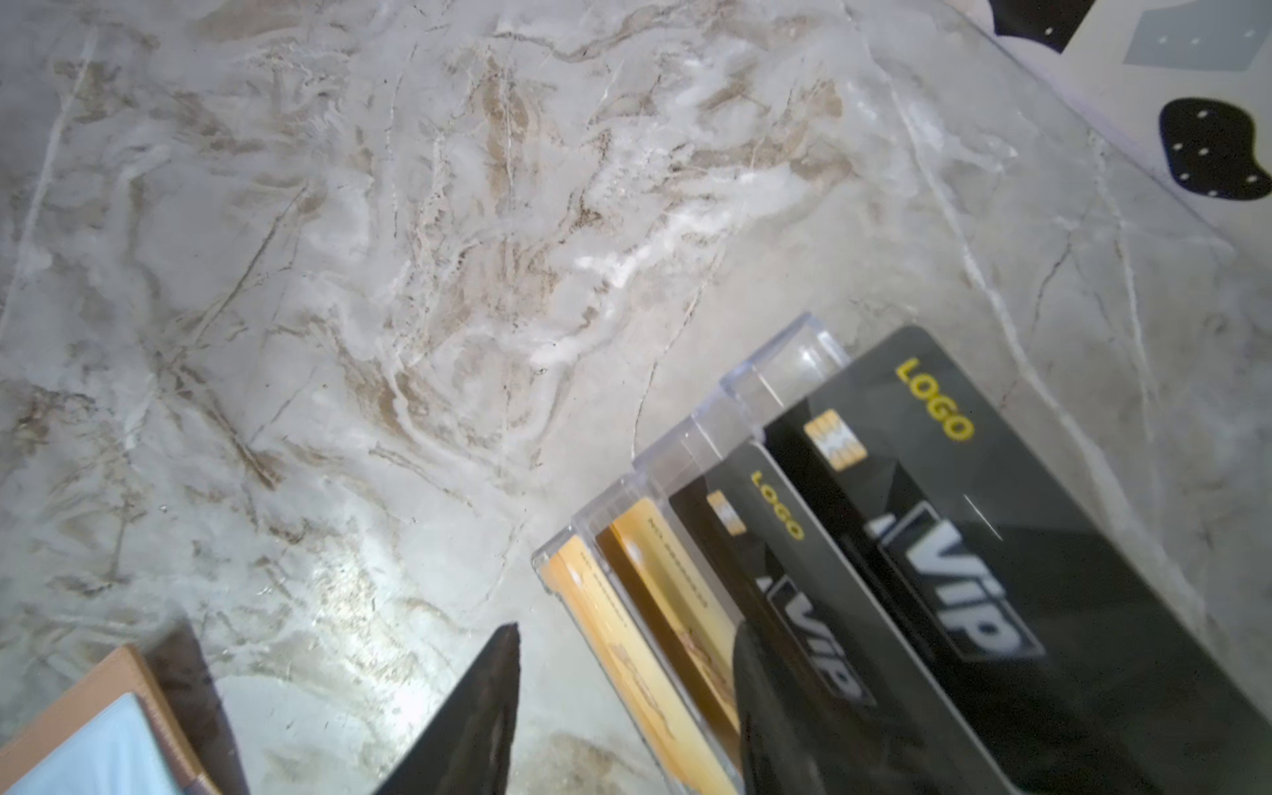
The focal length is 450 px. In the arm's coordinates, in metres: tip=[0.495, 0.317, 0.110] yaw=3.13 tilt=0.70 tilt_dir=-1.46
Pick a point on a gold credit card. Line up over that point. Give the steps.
Gold credit card: pixel (572, 572)
Where the gripper would land: (636, 608)
Offset right in the picture ≈ -0.022 m
Offset up in the picture ≈ 0.008 m
Picture right, in the arm's axes = (cos(yaw), sin(yaw)) = (cos(3.13), sin(3.13)) = (-1.000, 0.012)
Picture up, in the arm's axes = (-sin(yaw), cos(yaw)) = (-0.012, -1.000)
Move = offset right × picture right + offset up × picture up = -0.022 × (-1.000, 0.012) + 0.008 × (-0.012, -1.000) = (0.022, -0.008) m
Target = tip + move = (0.495, 0.317) + (0.022, -0.008) = (0.517, 0.309) m
Length of the move = √(0.022² + (-0.008)²) = 0.023 m
Lined up already (within 0.02 m)? 0.023 ≥ 0.02, so no
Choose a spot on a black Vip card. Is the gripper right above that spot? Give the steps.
Black Vip card: pixel (1080, 680)
Where the gripper would land: (636, 608)
Offset right in the picture ≈ 0.079 m
Offset up in the picture ≈ 0.001 m
Picture right, in the arm's axes = (cos(yaw), sin(yaw)) = (cos(3.13), sin(3.13)) = (-1.000, 0.012)
Picture up, in the arm's axes = (-sin(yaw), cos(yaw)) = (-0.012, -1.000)
Move = offset right × picture right + offset up × picture up = 0.079 × (-1.000, 0.012) + 0.001 × (-0.012, -1.000) = (-0.079, 0.000) m
Target = tip + move = (0.495, 0.317) + (-0.079, 0.000) = (0.416, 0.317) m
Length of the move = √((-0.079)² + 0.000²) = 0.079 m
Lined up (within 0.02 m)? 0.079 ≥ 0.02, so no
